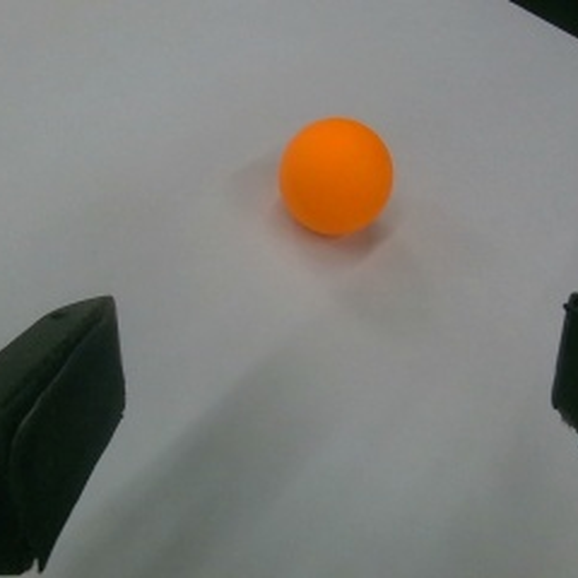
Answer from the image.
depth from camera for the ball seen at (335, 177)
0.167 m.

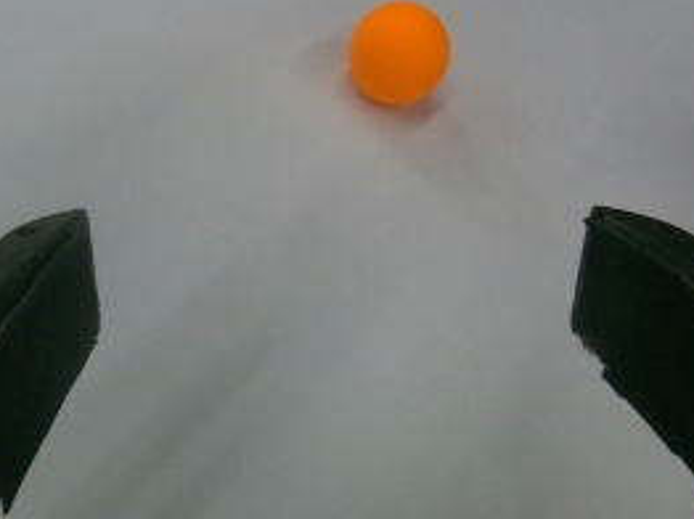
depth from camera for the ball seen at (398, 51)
0.213 m.

